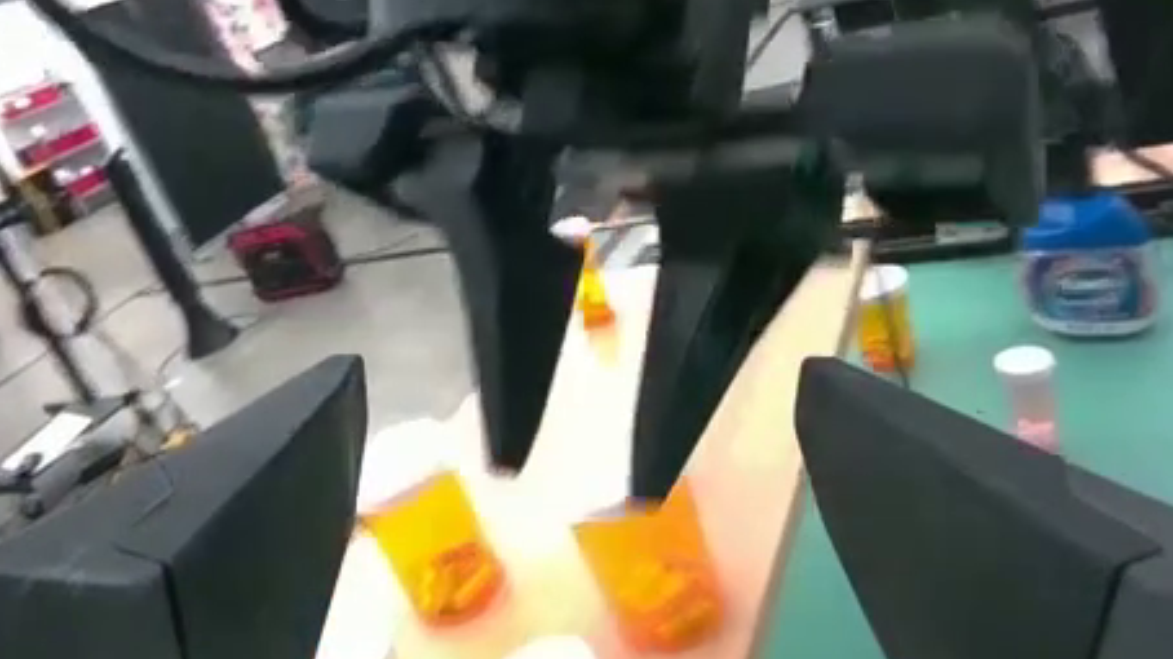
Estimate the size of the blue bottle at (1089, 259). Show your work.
Actual size ≈ 9.1 cm
Endpoints: (1089, 195), (1089, 334)
Apparent size = 334 - 195 = 139 px
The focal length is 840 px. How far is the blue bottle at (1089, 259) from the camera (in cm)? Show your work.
Distance from the camera = focal length * actual size / apparent size = 840 * 9.1 / 139 = 55.0 cm
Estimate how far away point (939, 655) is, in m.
0.078
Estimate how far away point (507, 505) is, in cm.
36.5
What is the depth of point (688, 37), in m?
0.198
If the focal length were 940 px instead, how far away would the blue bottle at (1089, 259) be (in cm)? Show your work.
Distance from the camera = focal length * actual size / apparent size = 940 * 9.1 / 139 = 61.5 cm
